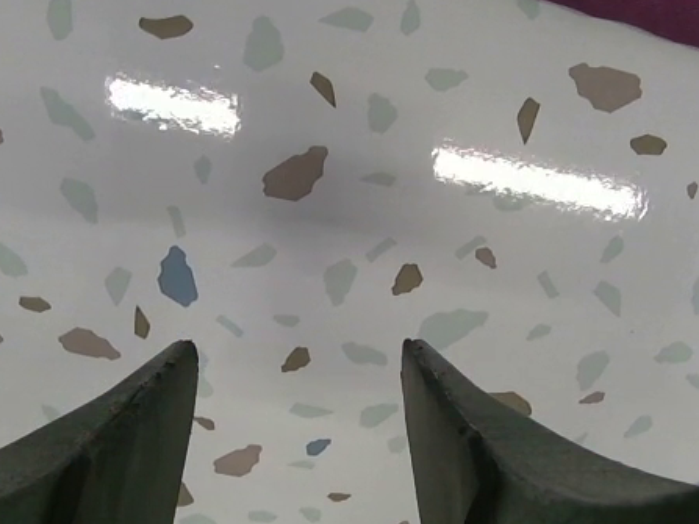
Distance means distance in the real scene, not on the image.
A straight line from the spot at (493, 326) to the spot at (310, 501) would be 11 cm long.
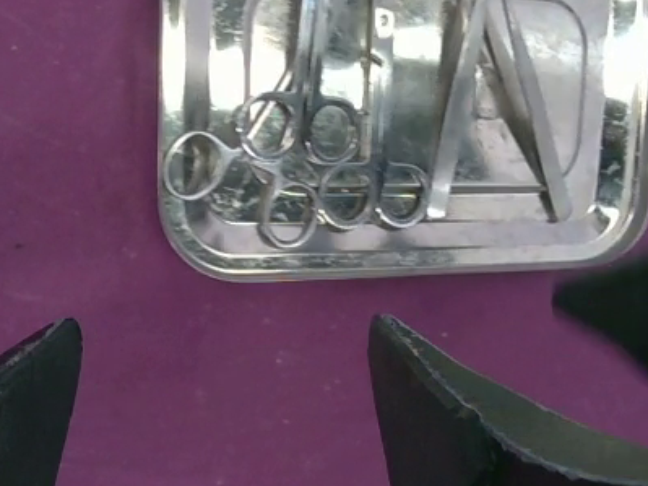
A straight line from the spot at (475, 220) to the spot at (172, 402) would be 16 cm long.
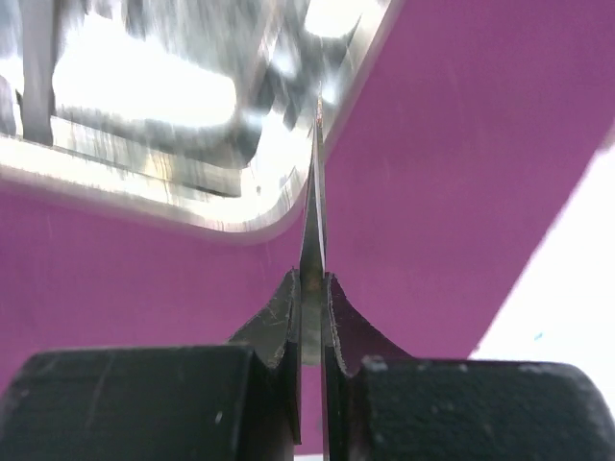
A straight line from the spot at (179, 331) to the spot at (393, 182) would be 17 cm long.
